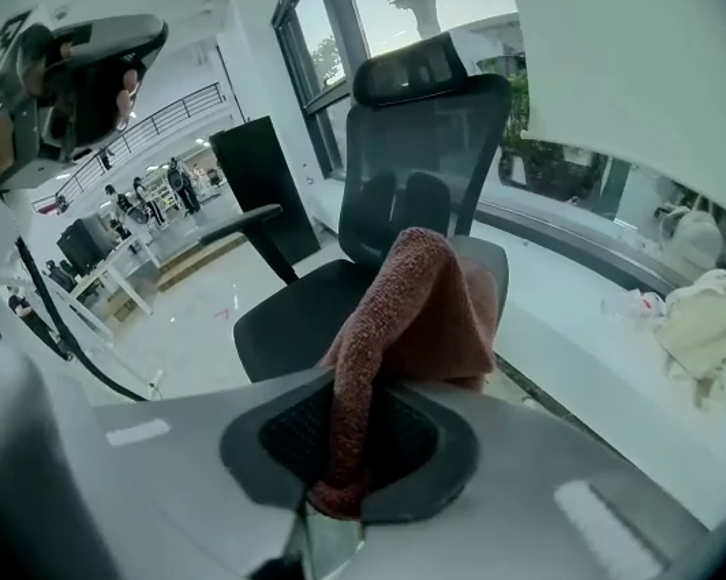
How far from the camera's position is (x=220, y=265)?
197.4 centimetres

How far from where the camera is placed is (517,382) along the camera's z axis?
2.106 feet

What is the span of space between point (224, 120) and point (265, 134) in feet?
22.524

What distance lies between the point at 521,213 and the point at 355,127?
0.711 metres

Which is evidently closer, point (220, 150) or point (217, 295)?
point (220, 150)

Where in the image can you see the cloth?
[414,310]

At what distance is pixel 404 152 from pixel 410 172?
0.068 metres

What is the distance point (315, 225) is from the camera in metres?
1.881

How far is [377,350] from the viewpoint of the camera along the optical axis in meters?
0.084

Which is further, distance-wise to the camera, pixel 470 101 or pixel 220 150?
pixel 220 150

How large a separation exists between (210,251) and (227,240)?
23.7 centimetres

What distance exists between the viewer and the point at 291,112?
1337mm

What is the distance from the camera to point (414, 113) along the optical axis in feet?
1.454

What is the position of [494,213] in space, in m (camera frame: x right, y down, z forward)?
(0.523, -0.291, 0.696)

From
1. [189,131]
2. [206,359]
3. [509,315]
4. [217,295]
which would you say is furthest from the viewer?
[189,131]

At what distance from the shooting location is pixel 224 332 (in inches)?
50.52

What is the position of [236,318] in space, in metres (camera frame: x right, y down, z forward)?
(-0.901, 0.222, 1.349)

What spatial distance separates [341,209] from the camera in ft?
2.231
